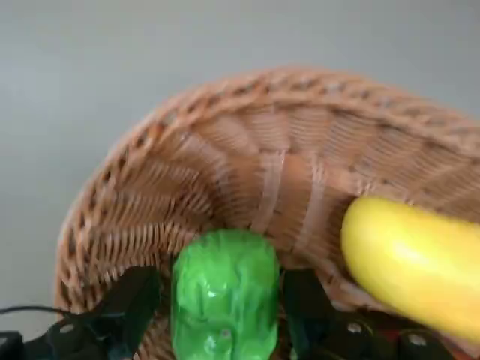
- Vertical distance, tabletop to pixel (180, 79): 0.0 centimeters
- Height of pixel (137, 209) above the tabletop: 4.1 centimeters
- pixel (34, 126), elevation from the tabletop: 0.0 centimeters
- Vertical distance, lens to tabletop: 21.5 centimeters
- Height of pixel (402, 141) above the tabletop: 5.9 centimeters
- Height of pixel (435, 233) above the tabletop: 6.2 centimeters
